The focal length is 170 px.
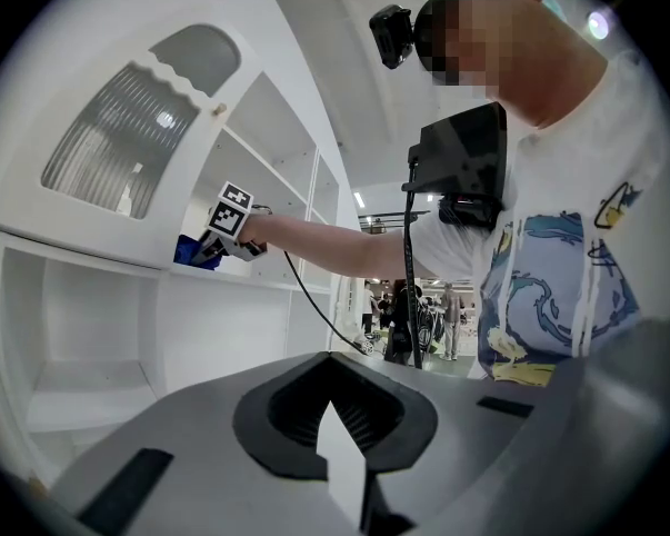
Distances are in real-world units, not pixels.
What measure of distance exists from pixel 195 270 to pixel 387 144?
5464 millimetres

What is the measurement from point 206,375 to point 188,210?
54.9 centimetres

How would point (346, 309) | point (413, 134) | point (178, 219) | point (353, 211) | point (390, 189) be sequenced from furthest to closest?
1. point (390, 189)
2. point (413, 134)
3. point (353, 211)
4. point (346, 309)
5. point (178, 219)

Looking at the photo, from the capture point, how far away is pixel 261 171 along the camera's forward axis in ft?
1.37

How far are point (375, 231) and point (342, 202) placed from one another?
12.882 feet

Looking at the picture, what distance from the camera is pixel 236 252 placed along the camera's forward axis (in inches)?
13.37

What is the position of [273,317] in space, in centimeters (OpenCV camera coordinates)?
(-29.8, 24.2, 77.3)

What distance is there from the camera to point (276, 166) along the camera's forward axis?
0.73 m

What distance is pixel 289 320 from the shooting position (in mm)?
865

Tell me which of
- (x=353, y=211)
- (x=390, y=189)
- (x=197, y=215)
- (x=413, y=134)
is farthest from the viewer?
(x=390, y=189)

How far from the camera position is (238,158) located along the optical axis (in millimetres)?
359

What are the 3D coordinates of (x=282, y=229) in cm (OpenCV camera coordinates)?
(-10.5, -7.8, 32.6)

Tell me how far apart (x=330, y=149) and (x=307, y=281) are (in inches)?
56.92

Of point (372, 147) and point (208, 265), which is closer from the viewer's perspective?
point (208, 265)

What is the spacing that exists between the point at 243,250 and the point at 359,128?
5089 millimetres

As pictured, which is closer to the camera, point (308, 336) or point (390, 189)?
point (308, 336)

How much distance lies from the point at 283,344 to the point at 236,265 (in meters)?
0.49

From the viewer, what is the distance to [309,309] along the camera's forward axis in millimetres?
842

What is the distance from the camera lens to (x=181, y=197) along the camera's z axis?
8.20 inches

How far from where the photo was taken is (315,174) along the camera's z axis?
65.3 centimetres

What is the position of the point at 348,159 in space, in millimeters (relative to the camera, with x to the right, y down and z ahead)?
(428, -3389, 4719)

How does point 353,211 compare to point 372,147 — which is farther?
point 372,147

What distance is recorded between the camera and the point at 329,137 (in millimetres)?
1504
